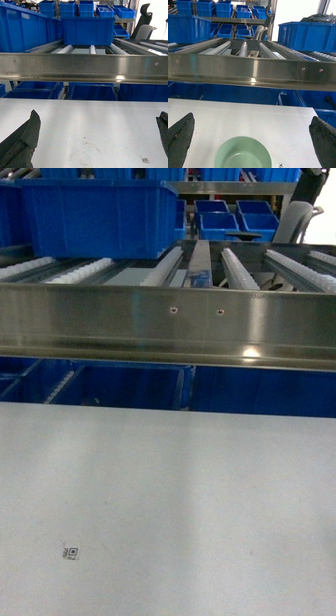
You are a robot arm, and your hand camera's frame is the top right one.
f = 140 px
The pale green bowl at 243,153 is how far from the camera? A rough figure will do. Answer: 347 millimeters.
Tell me how to nudge the arm so it's aiming right at the pale green bowl at 243,153. A rough figure will do. Answer: Left 2 millimeters, then down 246 millimeters.
